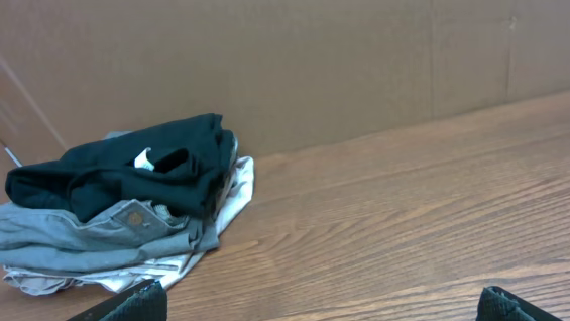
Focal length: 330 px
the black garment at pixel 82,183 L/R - Left
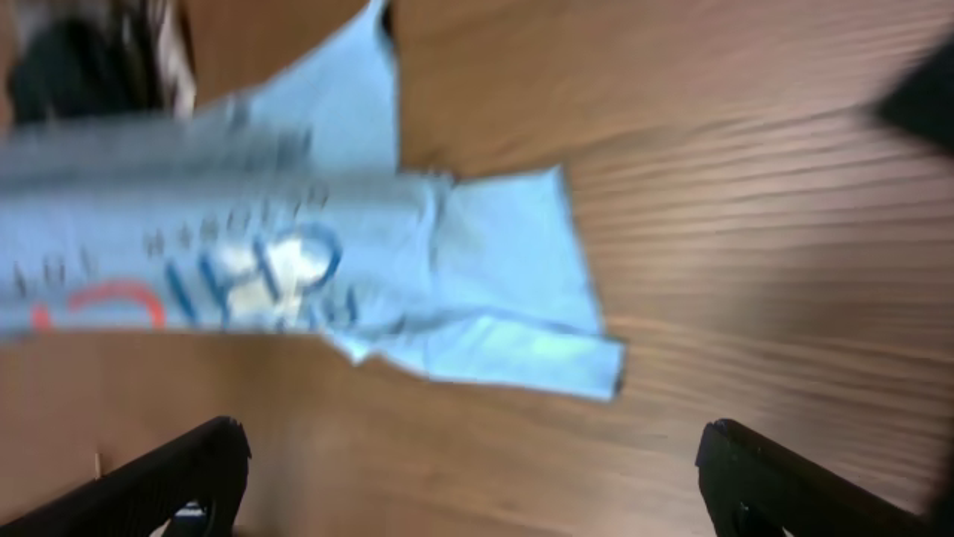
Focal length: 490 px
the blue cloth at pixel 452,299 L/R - Left
